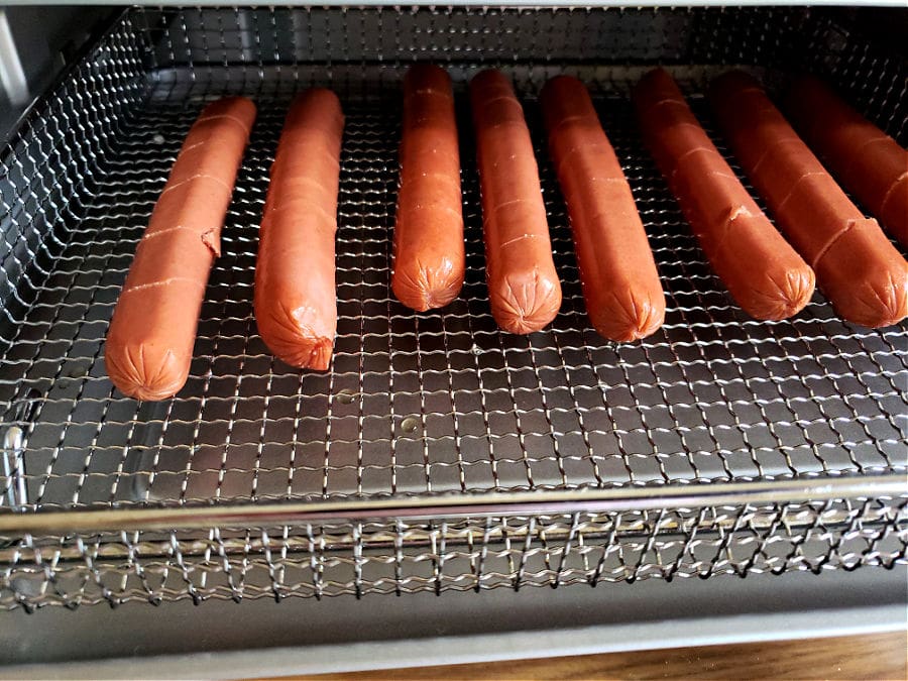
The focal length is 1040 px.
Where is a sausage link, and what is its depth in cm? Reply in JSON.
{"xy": [177, 257], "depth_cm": 34.4}
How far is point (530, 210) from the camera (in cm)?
36.9
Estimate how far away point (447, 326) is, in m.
0.389
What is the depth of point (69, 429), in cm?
35.6
